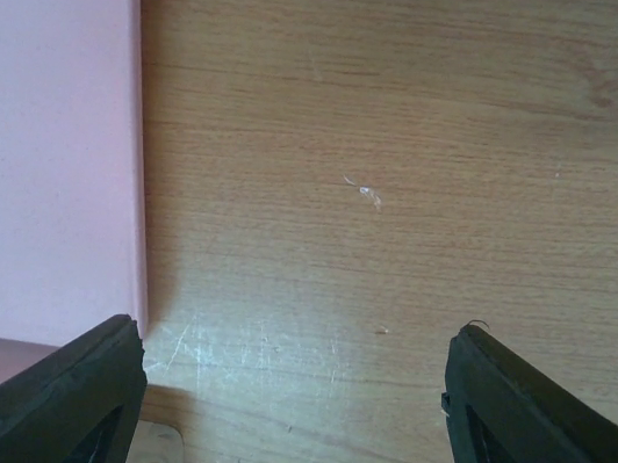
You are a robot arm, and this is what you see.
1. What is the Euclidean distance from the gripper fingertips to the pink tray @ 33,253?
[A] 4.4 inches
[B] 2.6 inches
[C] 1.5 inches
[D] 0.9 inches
[A] 4.4 inches
